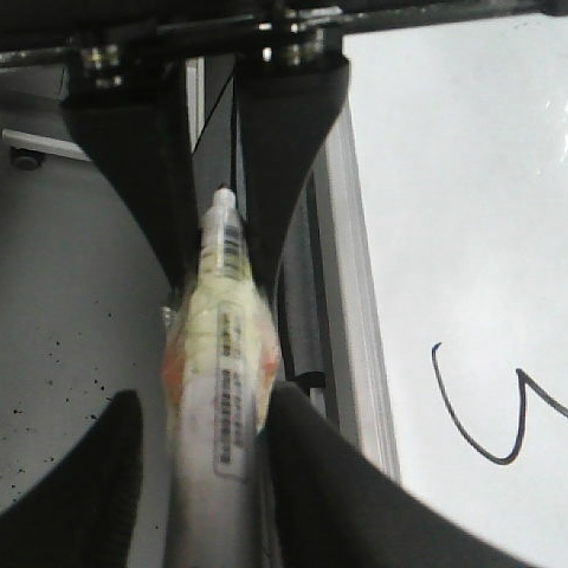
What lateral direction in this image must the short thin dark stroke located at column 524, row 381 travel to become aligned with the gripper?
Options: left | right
left
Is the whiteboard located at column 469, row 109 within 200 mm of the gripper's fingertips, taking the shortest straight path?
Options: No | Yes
No
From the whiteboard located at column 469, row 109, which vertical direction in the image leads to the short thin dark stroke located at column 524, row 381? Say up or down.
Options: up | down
down
